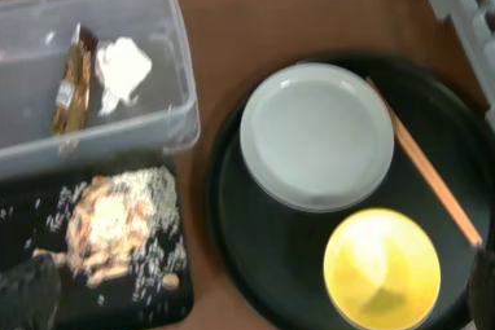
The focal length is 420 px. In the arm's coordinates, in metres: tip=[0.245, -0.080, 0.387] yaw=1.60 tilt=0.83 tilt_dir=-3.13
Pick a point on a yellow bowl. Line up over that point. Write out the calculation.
Yellow bowl: pixel (380, 254)
Going straight down, the gripper lands at: (260, 288)
Gap right in the image ≈ 0.133 m
Gap up in the image ≈ 0.036 m
Image right, in the arm's axes = (cos(yaw), sin(yaw)) = (cos(1.60), sin(1.60)) = (-0.029, 1.000)
Image up, in the arm's axes = (-sin(yaw), cos(yaw)) = (-1.000, -0.029)
Move = gap right · image right + gap up · image up = 0.133 · (-0.029, 1.000) + 0.036 · (-1.000, -0.029) = (-0.040, 0.132) m
New position = tip + move = (0.245, -0.080) + (-0.040, 0.132) = (0.205, 0.052) m
Length of the move = √((-0.040)² + 0.132²) = 0.138 m
Already lined up (within 0.02 m)? 0.138 ≥ 0.02, so no
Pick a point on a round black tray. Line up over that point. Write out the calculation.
Round black tray: pixel (268, 236)
Going straight down, the gripper lands at: (260, 288)
Gap right in the image ≈ 0.009 m
Gap up in the image ≈ 0.057 m
Image right, in the arm's axes = (cos(yaw), sin(yaw)) = (cos(1.60), sin(1.60)) = (-0.029, 1.000)
Image up, in the arm's axes = (-sin(yaw), cos(yaw)) = (-1.000, -0.029)
Move = gap right · image right + gap up · image up = 0.009 · (-0.029, 1.000) + 0.057 · (-1.000, -0.029) = (-0.057, 0.007) m
New position = tip + move = (0.245, -0.080) + (-0.057, 0.007) = (0.188, -0.073) m
Length of the move = √((-0.057)² + 0.007²) = 0.057 m
Already lined up (within 0.02 m)? 0.057 ≥ 0.02, so no
